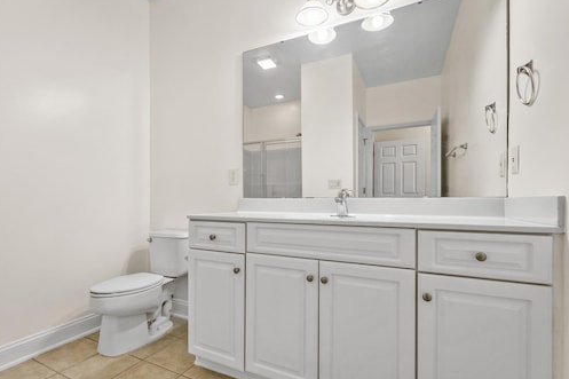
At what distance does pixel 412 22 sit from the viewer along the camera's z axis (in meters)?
1.62

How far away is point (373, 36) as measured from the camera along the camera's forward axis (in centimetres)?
168

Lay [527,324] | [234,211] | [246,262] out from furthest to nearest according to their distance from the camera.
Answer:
[234,211] → [246,262] → [527,324]

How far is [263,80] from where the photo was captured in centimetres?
197

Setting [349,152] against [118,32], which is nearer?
[349,152]

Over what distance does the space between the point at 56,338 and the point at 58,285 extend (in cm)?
33

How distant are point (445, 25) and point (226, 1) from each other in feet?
4.82

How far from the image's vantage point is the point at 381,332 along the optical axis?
1.09 m

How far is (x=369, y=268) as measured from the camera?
1.13 meters

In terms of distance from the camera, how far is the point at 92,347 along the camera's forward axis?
1.72 metres

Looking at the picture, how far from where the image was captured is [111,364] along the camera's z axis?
1.54 m

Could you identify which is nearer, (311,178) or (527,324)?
(527,324)

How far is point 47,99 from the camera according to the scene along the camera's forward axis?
5.67ft

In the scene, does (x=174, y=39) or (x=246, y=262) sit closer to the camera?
(x=246, y=262)

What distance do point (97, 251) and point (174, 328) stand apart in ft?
2.62

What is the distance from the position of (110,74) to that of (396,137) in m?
2.07

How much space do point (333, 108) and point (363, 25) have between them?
471 millimetres

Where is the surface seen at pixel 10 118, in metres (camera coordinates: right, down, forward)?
(-1.56, -0.40, 1.55)

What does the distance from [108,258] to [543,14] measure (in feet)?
8.77

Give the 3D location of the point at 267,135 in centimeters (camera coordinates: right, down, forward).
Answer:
(-12, -36, 196)

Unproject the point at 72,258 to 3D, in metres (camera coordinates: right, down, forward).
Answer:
(-1.44, 0.47, 1.82)

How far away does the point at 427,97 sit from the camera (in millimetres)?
1567

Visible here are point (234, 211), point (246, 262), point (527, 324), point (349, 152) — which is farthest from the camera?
point (234, 211)
